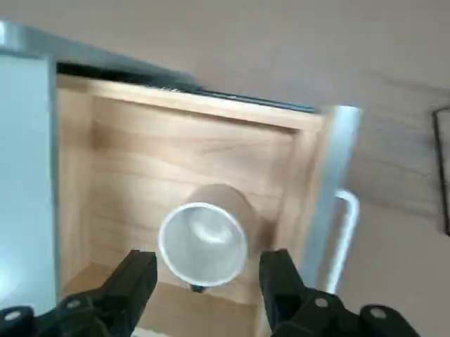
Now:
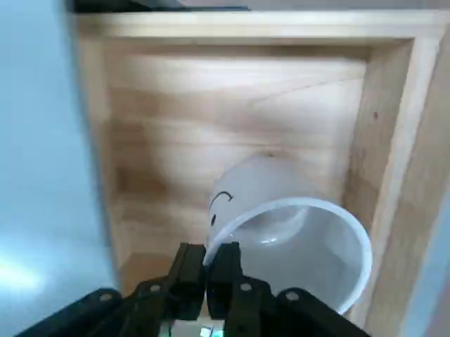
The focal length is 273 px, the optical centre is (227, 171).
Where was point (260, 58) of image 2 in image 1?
[213, 119]
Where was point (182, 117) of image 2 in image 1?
[149, 155]
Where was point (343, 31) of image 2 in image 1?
[255, 117]
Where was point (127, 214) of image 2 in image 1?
[93, 228]
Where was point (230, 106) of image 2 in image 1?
[188, 152]
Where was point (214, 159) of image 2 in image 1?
[170, 191]
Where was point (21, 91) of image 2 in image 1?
[19, 132]
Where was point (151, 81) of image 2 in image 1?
[128, 123]
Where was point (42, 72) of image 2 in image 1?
[36, 123]
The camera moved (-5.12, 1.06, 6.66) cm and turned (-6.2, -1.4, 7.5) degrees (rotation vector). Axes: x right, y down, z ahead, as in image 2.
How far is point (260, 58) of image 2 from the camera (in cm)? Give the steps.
In image 1: (213, 119)
Lens distortion: small
With the camera's turn undone = (213, 119) rotated by (6.2, 1.4, -7.5) degrees = (211, 90)
Disparity in x = 211 - 260 = -49 px
Pixels from centre = 211 - 227 = -16 px
Depth = (focal length * move right - pixels from centre * move ahead) / disparity = (273 * (-5.12) - (-16) * 6.66) / (-49) = (-1397.76 - (-106.56)) / (-49) = -1291.2 / (-49) = 26.4 cm
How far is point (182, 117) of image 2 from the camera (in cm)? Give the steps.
In image 1: (149, 155)
Lens distortion: small
With the camera's turn undone = (149, 155) rotated by (6.2, 1.4, -7.5) degrees = (152, 135)
Disparity in x = 152 - 182 = -30 px
Pixels from centre = 152 - 227 = -75 px
Depth = (focal length * move right - pixels from centre * move ahead) / disparity = (273 * (-5.12) - (-75) * 6.66) / (-30) = (-1397.76 - (-499.5)) / (-30) = -898.26 / (-30) = 29.9 cm
